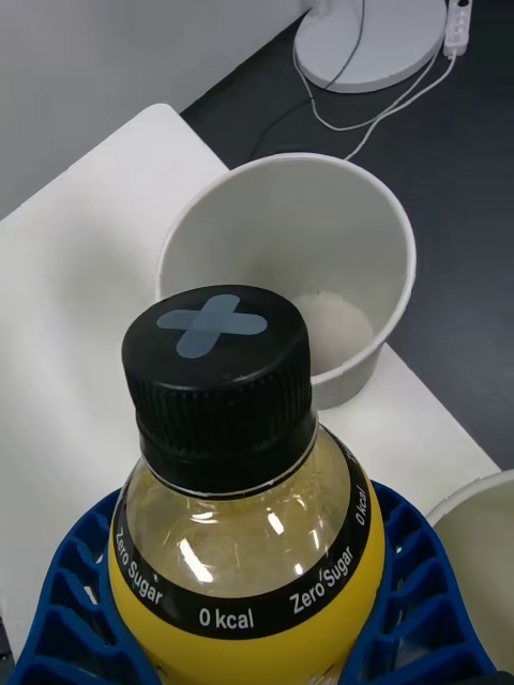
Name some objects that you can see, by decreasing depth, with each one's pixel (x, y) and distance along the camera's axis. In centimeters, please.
1. white round base: [399, 37]; 159.1 cm
2. white power strip: [458, 20]; 153.9 cm
3. white paper cup: [324, 234]; 43.8 cm

